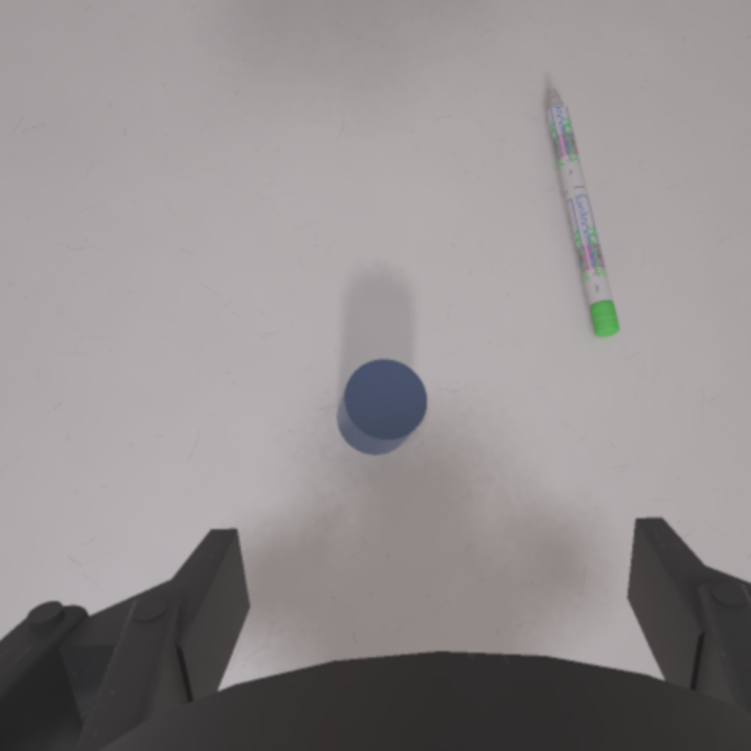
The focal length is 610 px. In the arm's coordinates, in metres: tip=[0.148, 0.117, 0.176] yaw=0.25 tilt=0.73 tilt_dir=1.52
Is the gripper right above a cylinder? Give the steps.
Cylinder: at (380, 407)
Spot straight below the gripper: (351, 577)
Gap right in the image: about 0.006 m
Gap up in the image: about 0.058 m
Image right, in the arm's axes = (cos(yaw), sin(yaw)) = (cos(0.25), sin(0.25)) = (0.969, 0.247)
Image up, in the arm's axes = (-sin(yaw), cos(yaw)) = (-0.247, 0.969)
Move = gap right * image right + gap up * image up = 0.006 * (0.969, 0.247) + 0.058 * (-0.247, 0.969) = (-0.009, 0.058) m
Target = tip + move = (0.148, 0.117) + (-0.009, 0.058) = (0.139, 0.175) m
Length of the move = sqrt((-0.009)^2 + 0.058^2) = 0.059 m
Lined up (within 0.02 m)? 0.059 >= 0.02, so no
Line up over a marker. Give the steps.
Marker: at (581, 218)
Spot straight below the gripper: (351, 577)
Gap right in the image: about 0.108 m
Gap up in the image: about 0.163 m
Image right, in the arm's axes = (cos(yaw), sin(yaw)) = (cos(0.25), sin(0.25)) = (0.969, 0.247)
Image up, in the arm's axes = (-sin(yaw), cos(yaw)) = (-0.247, 0.969)
Move = gap right * image right + gap up * image up = 0.108 * (0.969, 0.247) + 0.163 * (-0.247, 0.969) = (0.064, 0.185) m
Target = tip + move = (0.148, 0.117) + (0.064, 0.185) = (0.212, 0.302) m
Length of the move = sqrt(0.064^2 + 0.185^2) = 0.196 m
Lined up before the move (within 0.02 m)? 0.196 >= 0.02, so no
